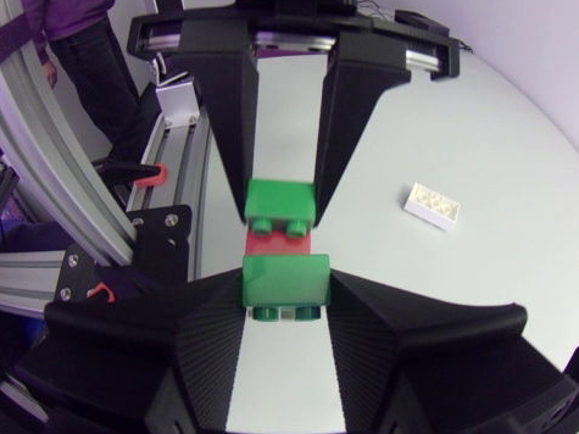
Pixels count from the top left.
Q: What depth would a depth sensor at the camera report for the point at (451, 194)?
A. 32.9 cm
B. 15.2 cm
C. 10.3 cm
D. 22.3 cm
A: A
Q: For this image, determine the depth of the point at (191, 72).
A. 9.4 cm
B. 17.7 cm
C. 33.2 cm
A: A
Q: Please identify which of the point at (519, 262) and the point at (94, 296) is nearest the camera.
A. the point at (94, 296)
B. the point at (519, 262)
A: A
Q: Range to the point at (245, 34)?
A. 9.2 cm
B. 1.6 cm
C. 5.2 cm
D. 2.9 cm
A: A
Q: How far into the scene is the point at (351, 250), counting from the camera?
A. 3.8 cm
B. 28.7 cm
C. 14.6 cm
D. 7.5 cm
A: B
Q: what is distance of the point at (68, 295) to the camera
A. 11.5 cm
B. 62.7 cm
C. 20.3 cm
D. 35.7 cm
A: C
